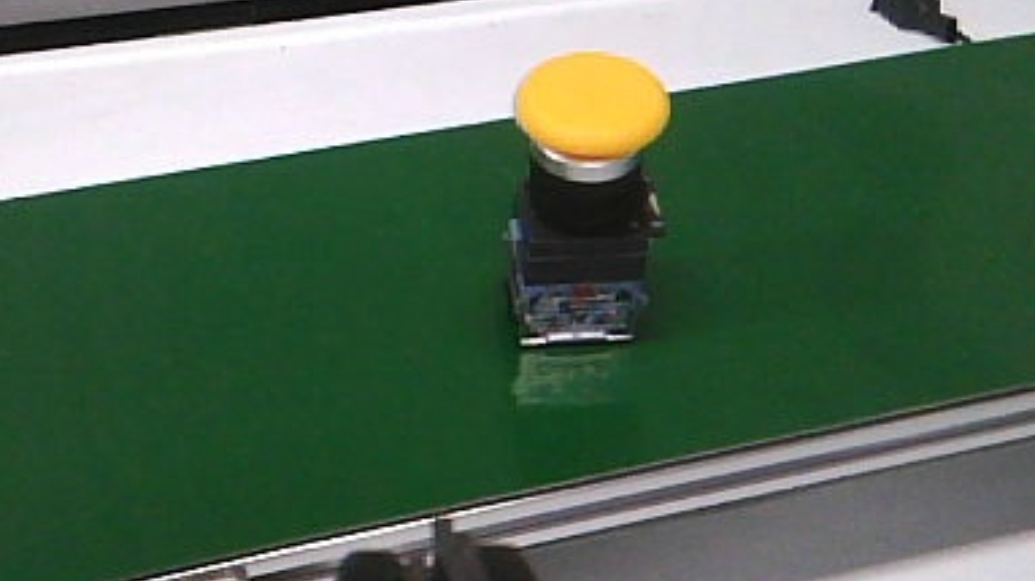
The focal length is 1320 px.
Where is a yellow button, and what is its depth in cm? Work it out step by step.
Location: (593, 106)
Opposite edges: (517, 105), (668, 105)
Span in pixels = 668 − 517 = 151 px
Actual span ≈ 3.6 cm
Depth = focal length × actual span ÷ span in pixels = 1320 × 3.6 ÷ 151 = 31.5 cm
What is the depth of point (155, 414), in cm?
34.7
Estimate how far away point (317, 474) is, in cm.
33.4
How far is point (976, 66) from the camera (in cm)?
45.6
